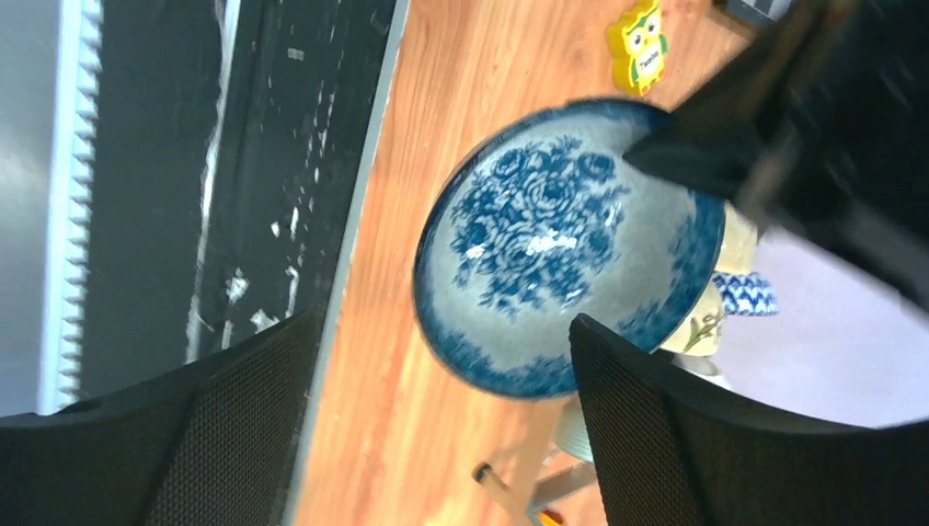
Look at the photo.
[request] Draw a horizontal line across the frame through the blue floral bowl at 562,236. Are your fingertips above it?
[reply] No.
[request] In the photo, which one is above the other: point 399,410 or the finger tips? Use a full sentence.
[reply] The finger tips appear above point 399,410 in the photo.
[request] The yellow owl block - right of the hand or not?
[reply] Yes
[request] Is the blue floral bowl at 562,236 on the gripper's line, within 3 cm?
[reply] No
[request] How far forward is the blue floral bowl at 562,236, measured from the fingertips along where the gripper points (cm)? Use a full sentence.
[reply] The approach-axis offset between the TCP and the blue floral bowl at 562,236 is 6 cm.
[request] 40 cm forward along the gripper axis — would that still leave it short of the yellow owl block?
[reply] No
